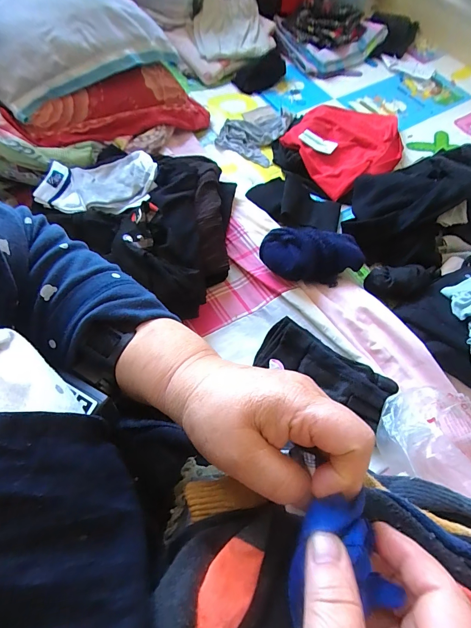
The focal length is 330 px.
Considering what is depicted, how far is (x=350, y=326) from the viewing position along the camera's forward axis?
541 millimetres

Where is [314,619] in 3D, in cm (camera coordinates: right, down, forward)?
(3.5, 13.4, 14.7)

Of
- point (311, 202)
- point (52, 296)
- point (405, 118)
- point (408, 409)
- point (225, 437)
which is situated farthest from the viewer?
point (405, 118)

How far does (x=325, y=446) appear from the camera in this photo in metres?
0.182

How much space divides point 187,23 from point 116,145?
1.831 feet

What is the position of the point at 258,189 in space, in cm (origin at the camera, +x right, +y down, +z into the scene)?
(5.0, -27.3, 73.1)

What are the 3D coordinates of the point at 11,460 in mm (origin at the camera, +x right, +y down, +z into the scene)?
(-104, 68, 156)

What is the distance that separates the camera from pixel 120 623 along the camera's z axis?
16.4cm

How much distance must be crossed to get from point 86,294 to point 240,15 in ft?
3.578

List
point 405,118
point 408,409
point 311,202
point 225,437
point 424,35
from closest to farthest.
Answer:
point 225,437, point 408,409, point 311,202, point 405,118, point 424,35

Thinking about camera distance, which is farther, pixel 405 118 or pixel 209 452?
pixel 405 118

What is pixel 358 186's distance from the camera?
0.711m

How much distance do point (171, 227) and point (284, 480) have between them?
1.446 ft

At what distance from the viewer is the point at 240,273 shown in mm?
620

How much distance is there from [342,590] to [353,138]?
86.7cm

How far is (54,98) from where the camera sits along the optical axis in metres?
0.599

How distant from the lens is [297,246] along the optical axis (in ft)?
1.794

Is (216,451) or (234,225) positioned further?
(234,225)

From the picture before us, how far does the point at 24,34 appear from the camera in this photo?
57.7 centimetres

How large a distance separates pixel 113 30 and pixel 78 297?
2.171ft

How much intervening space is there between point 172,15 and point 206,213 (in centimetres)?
76.4

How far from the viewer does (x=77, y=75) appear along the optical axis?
606 mm

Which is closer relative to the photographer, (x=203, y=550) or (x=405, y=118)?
(x=203, y=550)
